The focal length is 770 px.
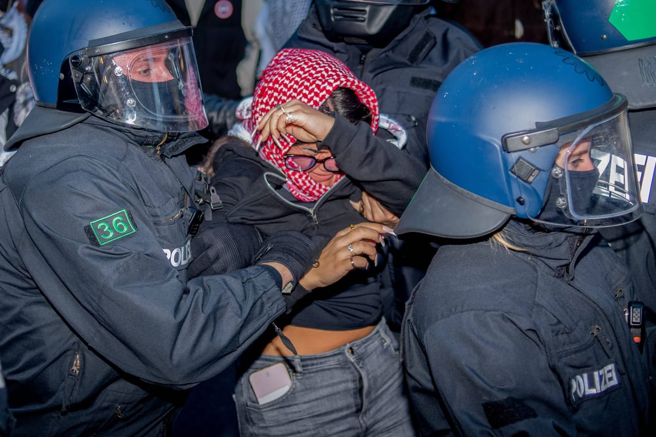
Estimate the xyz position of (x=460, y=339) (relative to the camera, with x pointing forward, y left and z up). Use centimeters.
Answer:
(180, -30, -27)

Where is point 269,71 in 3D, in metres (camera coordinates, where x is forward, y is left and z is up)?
(2.49, 0.19, 0.48)

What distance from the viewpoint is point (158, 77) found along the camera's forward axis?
218cm

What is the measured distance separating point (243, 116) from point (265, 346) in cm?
79

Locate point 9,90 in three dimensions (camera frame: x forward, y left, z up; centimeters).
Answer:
(403, 170, 68)

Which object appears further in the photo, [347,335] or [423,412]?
[347,335]

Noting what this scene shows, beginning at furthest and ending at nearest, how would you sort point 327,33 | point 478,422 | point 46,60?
point 327,33, point 46,60, point 478,422

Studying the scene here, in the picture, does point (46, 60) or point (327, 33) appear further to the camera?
point (327, 33)

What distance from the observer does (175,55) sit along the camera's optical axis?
88.0 inches

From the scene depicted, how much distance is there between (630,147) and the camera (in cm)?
206

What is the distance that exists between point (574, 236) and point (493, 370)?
49 centimetres

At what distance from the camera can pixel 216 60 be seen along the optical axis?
5.51 m

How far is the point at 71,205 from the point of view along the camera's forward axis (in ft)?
5.97

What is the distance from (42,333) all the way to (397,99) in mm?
1608

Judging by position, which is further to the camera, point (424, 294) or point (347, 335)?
point (347, 335)

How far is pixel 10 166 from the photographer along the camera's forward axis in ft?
6.54

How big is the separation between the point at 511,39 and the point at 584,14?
272 cm

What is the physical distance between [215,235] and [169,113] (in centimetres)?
38

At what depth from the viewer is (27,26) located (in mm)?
4746

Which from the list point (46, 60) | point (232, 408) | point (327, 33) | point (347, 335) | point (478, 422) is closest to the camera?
point (478, 422)

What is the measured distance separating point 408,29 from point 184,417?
231 centimetres

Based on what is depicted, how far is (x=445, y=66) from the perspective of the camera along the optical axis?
3.13m

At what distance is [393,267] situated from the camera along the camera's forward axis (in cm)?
276
